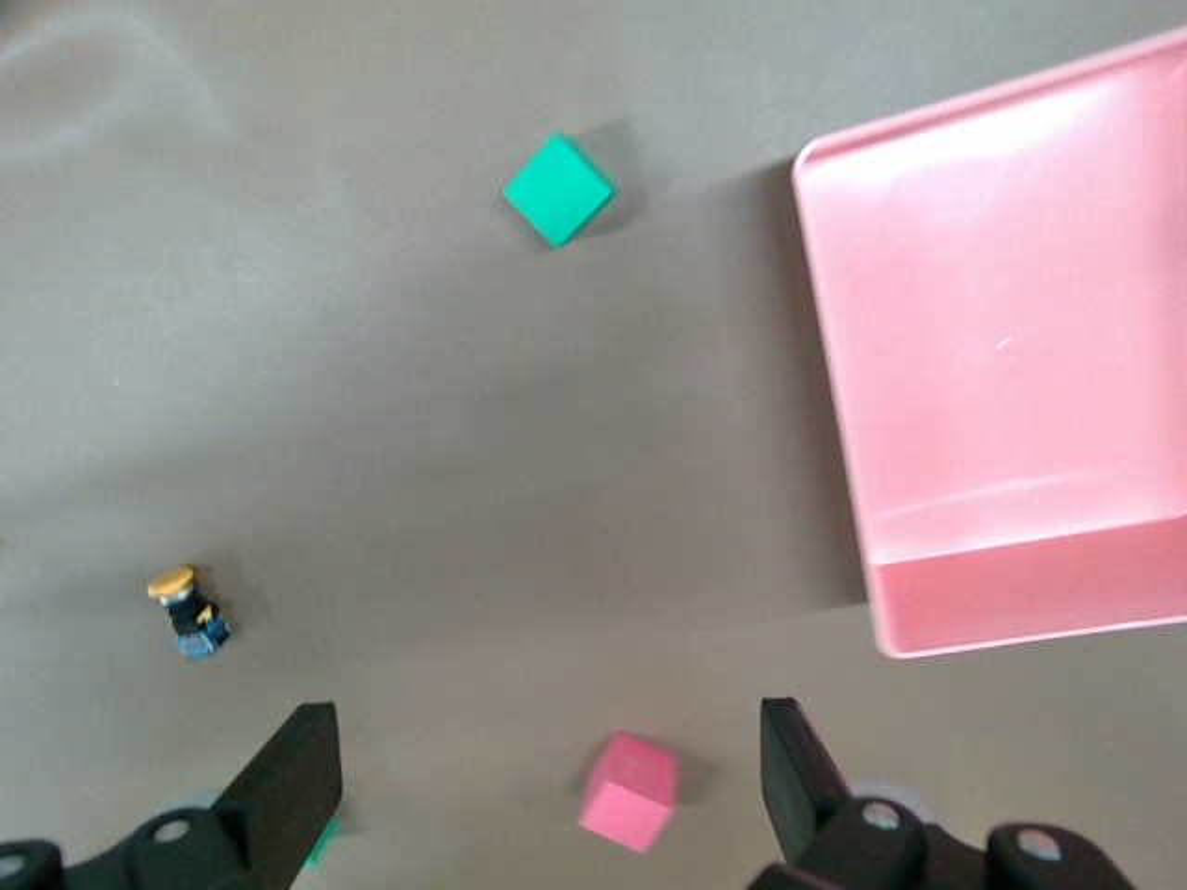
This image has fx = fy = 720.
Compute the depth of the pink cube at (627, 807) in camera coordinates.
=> 23.6 inches
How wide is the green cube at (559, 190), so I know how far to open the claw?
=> 2.0 inches
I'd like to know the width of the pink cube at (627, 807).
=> 3.2 inches
